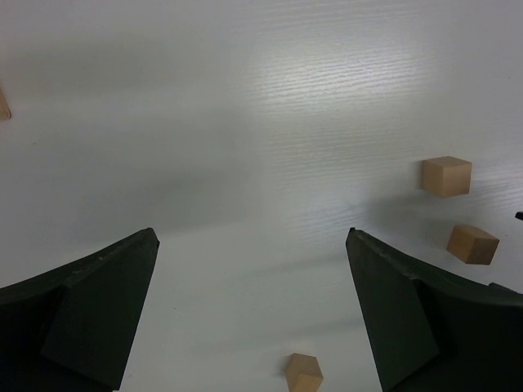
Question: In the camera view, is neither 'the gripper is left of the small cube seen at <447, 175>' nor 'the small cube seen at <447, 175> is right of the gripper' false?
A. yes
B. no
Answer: A. yes

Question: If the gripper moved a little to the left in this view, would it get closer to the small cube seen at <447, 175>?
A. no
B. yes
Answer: A. no

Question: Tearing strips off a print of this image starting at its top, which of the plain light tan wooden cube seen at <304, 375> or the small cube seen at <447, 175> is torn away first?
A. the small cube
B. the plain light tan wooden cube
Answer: A. the small cube

